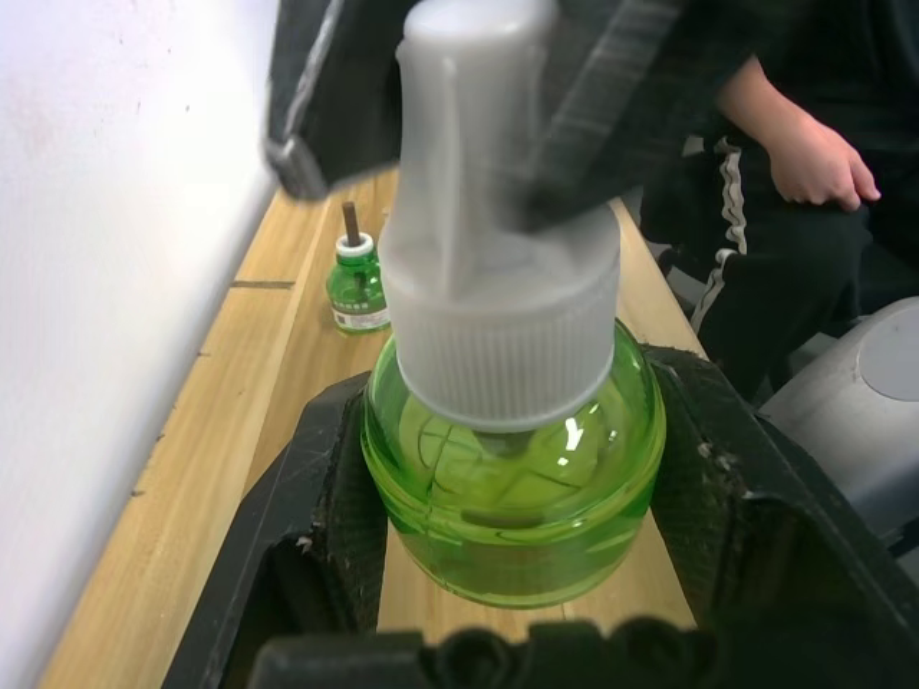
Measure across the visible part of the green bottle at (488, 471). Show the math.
Real size: about 3.7 cm
Edge pixels: (373, 479), (659, 461)
Size in pixels = sqrt((659 - 373)^2 + (479 - 461)^2) = 287 px
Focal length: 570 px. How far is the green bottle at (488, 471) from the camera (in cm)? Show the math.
Depth = focal length * real size / size in pixels = 570 * 3.7 / 287 = 7.3 cm
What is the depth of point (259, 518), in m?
0.06
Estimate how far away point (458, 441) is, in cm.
6.7
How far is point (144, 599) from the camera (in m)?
0.23
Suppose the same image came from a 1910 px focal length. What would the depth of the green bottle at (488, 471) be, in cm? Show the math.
Depth = focal length * real size / size in pixels = 1910 * 3.7 / 287 = 24.6 cm
